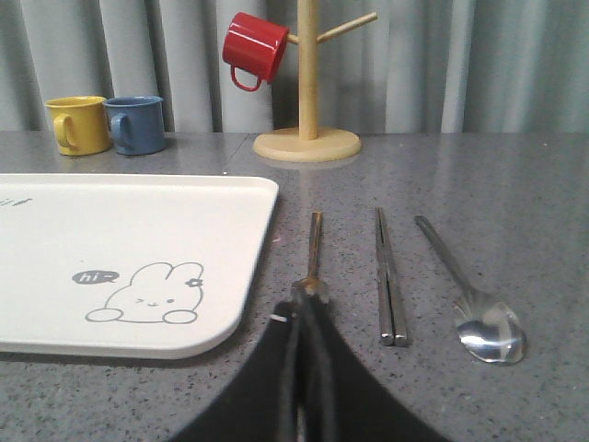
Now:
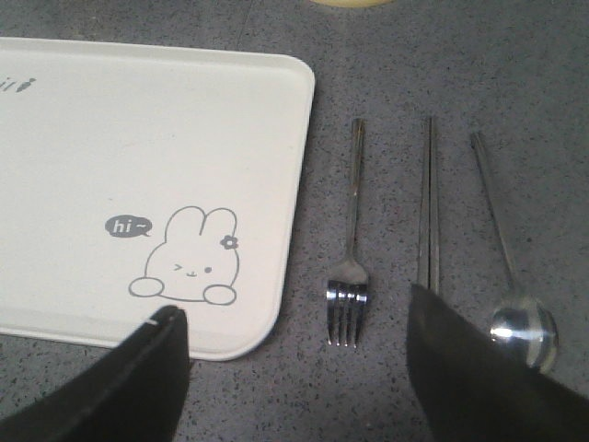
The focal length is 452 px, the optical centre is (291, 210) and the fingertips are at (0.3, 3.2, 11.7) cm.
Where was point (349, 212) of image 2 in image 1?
[311, 261]
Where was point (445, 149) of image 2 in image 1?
[394, 226]
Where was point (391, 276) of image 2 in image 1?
[353, 300]
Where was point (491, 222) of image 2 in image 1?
[443, 264]
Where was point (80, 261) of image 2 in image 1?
[41, 300]
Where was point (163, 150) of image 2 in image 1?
[138, 232]
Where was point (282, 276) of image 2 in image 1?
[244, 301]
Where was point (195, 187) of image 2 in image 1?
[165, 251]
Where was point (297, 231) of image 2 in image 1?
[262, 275]
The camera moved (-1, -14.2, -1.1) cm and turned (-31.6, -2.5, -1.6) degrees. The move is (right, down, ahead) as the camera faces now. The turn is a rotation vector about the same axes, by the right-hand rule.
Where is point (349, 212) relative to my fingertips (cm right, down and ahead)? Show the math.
Same point in image 1: (311, 261)
Lens distortion: small
With the camera's turn undone = (311, 261) rotated by (31.6, 2.5, 1.6) degrees = (337, -2)
Parallax in y = -2 - 212 = -214 px
Pixels from centre = -2 - 210 = -212 px
Depth = (focal length × move down - pixels from centre × move ahead) / parallax = (452 × (-14.2) - (-212) × (-1.1)) / (-214) = (-6418.4 - 233.2) / (-214) = -6651.6 / (-214) = 31.1 cm
Right of the camera = (x - centre x) × depth / focal length = (349 - 291) × 31.1 / 452 = 4.0 cm
Down from the camera = (y - centre y) × depth / focal length = (212 - 210) × 31.1 / 452 = 0.1 cm
Offset = (right, down, depth) - fingertips = (4.0, 0.1, 31.1) - (0.3, 3.2, 11.7) = (3.7, -3.1, 19.4) cm
Between the fingers? no
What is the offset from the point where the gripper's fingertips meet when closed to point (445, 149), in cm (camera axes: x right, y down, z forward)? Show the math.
Same point in image 1: (394, 226)
Lens distortion: small
With the camera's turn undone = (394, 226) rotated by (31.6, 2.5, 1.6) degrees = (436, -44)
Parallax in y = -44 - 149 = -193 px
Pixels from centre = -44 - 210 = -254 px
Depth = (focal length × move down - pixels from centre × move ahead) / parallax = (452 × (-14.2) - (-254) × (-1.1)) / (-193) = (-6418.4 - 279.4) / (-193) = -6697.8 / (-193) = 34.7 cm
Right of the camera = (x - centre x) × depth / focal length = (445 - 291) × 34.7 / 452 = 11.8 cm
Down from the camera = (y - centre y) × depth / focal length = (149 - 210) × 34.7 / 452 = -4.7 cm
Offset = (right, down, depth) - fingertips = (11.8, -4.7, 34.7) - (0.3, 3.2, 11.7) = (11.5, -7.9, 23.0) cm
Between the fingers? no
